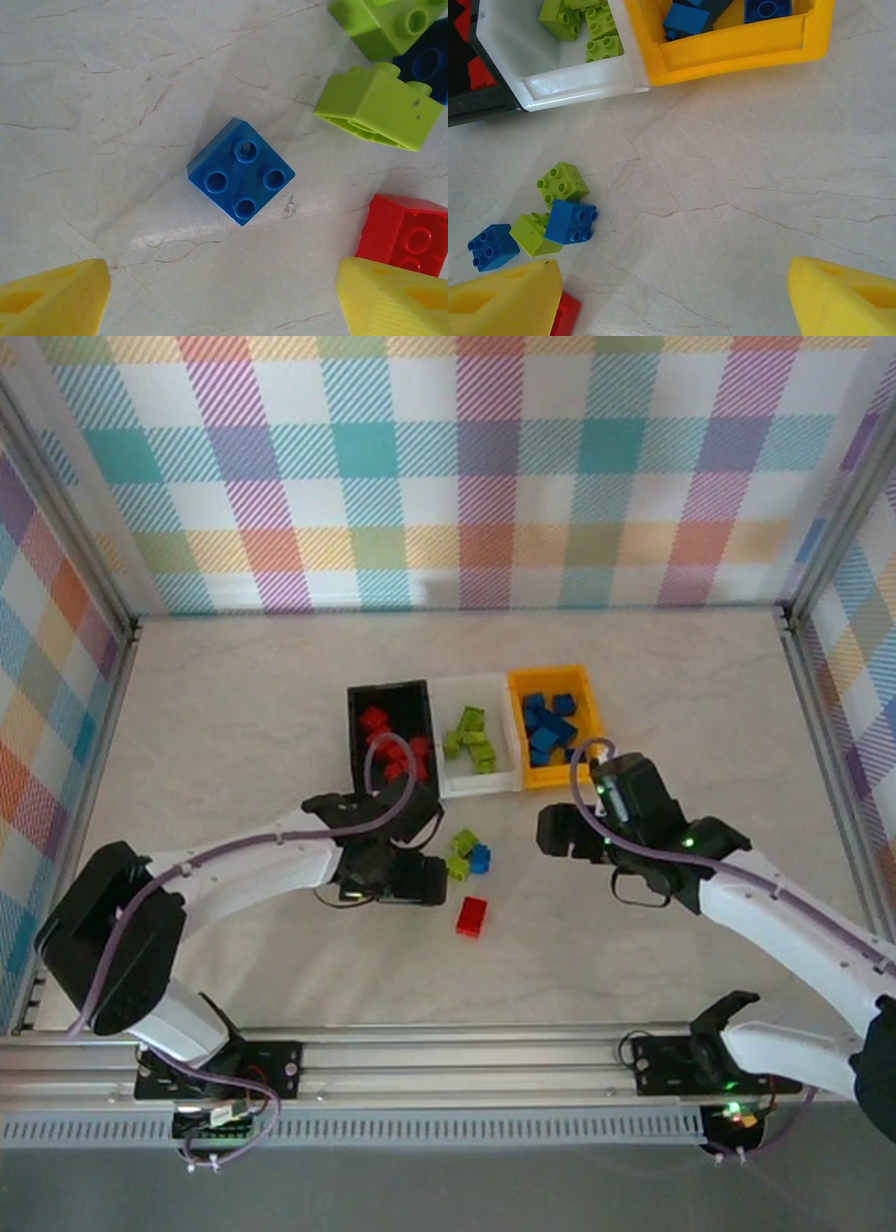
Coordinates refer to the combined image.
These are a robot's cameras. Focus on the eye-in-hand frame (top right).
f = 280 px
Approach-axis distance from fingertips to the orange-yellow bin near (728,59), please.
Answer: The forward distance from the fingertips along the gripper's pointing direction to the orange-yellow bin near (728,59) is 0.130 metres.
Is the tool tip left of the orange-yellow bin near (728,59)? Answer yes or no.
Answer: Yes
